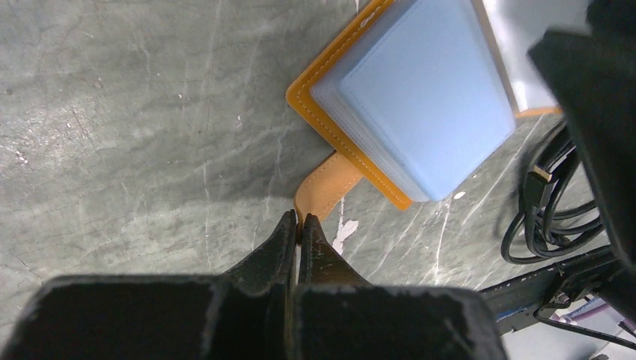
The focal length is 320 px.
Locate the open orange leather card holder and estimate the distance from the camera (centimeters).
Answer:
(420, 97), 12.9 centimeters

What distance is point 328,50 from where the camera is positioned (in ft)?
0.408

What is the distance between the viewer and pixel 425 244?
0.231 meters

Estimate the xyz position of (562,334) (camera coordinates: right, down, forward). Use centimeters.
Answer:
(39.0, 24.3, 50.8)

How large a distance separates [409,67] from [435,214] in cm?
12.1

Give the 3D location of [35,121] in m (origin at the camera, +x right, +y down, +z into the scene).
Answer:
(-0.094, -0.020, 0.107)

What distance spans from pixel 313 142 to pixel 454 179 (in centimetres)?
7.0

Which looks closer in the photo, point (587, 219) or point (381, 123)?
point (381, 123)

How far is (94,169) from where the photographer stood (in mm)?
123

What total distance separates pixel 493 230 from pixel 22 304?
11.53 inches

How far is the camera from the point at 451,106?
0.447 feet

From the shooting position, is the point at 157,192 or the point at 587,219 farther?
the point at 587,219

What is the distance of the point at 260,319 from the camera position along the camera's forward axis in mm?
47

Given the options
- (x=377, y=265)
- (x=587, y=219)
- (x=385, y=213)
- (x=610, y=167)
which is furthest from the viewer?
(x=587, y=219)

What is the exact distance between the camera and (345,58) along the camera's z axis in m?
0.121

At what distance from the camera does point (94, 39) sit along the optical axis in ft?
0.329

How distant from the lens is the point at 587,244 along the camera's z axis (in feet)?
1.110

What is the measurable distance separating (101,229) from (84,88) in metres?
0.062
